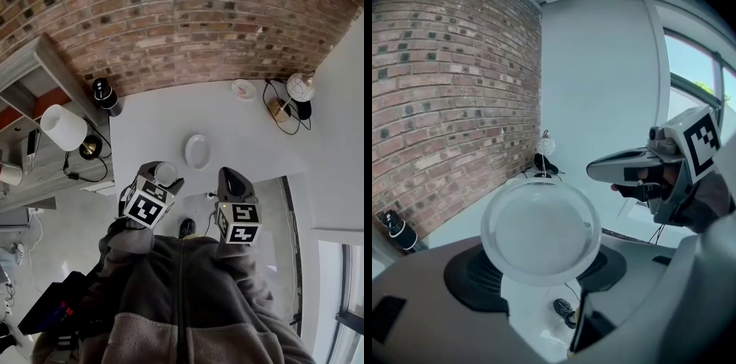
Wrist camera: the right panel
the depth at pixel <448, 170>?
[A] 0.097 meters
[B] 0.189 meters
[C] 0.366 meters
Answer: C
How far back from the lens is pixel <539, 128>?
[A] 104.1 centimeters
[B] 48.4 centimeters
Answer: A
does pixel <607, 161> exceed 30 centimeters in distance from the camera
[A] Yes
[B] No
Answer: B
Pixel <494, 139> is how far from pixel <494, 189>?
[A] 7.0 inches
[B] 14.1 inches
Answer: B
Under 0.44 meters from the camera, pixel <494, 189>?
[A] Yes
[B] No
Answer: B
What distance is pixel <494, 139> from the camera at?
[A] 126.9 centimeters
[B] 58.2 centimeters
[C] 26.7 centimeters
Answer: B
